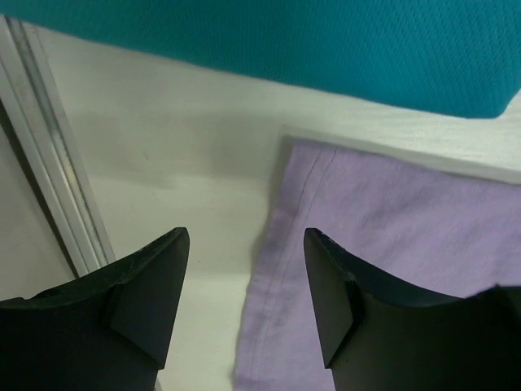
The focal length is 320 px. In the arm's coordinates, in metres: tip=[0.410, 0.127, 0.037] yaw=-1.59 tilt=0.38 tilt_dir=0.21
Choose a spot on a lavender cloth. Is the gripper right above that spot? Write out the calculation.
Lavender cloth: pixel (442, 231)
Going straight down, the gripper lands at: (249, 208)
Gap right in the picture ≈ 0.102 m
Gap up in the picture ≈ -0.009 m
Picture right, in the arm's axes = (cos(yaw), sin(yaw)) = (cos(-1.59), sin(-1.59)) = (-0.019, -1.000)
Picture up, in the arm's axes = (-sin(yaw), cos(yaw)) = (1.000, -0.019)
Move = gap right · picture right + gap up · picture up = 0.102 · (-0.019, -1.000) + (-0.009) · (1.000, -0.019) = (-0.011, -0.102) m
Goal = tip + move = (0.410, 0.127) + (-0.011, -0.102) = (0.399, 0.025) m
Length of the move = √((-0.011)² + (-0.102)²) = 0.103 m
Lined up (within 0.02 m)? 0.103 ≥ 0.02, so no
